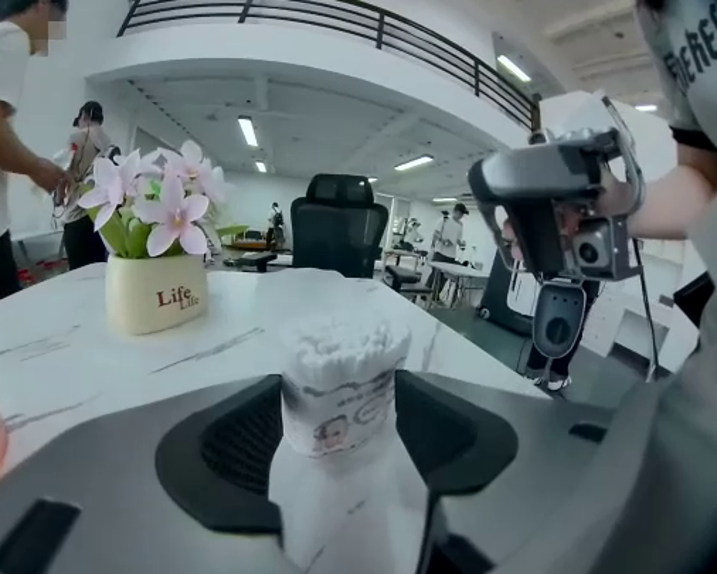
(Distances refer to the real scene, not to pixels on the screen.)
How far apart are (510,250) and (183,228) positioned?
271mm

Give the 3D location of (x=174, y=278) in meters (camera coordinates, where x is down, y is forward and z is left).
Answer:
(-0.007, 0.186, 0.201)

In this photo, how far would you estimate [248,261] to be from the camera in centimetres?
70.5

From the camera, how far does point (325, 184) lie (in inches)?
40.46

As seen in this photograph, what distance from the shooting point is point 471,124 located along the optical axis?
201.3 centimetres

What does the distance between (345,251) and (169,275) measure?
924mm

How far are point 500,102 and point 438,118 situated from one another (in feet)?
4.816

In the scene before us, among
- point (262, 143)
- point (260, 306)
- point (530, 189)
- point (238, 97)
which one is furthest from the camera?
point (262, 143)

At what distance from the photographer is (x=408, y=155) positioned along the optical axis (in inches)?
150.98

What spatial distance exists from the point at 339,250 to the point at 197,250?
942 millimetres

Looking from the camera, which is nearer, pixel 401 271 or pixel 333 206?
pixel 401 271

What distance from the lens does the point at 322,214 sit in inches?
41.06

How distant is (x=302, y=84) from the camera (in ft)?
5.999

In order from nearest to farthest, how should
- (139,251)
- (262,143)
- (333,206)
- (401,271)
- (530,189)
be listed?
(530,189) < (139,251) < (401,271) < (333,206) < (262,143)

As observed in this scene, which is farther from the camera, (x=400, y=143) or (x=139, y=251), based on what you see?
(x=400, y=143)

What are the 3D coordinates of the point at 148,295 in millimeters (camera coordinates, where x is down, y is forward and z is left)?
(12, 160, 214)

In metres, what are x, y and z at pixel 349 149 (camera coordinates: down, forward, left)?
(-2.736, 3.771, 0.144)

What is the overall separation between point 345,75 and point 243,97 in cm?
162.5

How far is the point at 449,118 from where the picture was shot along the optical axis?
2.008 metres

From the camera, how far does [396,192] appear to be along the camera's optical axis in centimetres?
497.2

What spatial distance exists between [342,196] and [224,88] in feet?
8.698

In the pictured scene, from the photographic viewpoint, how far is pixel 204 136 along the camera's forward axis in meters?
3.029

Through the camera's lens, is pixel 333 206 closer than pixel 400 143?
Yes
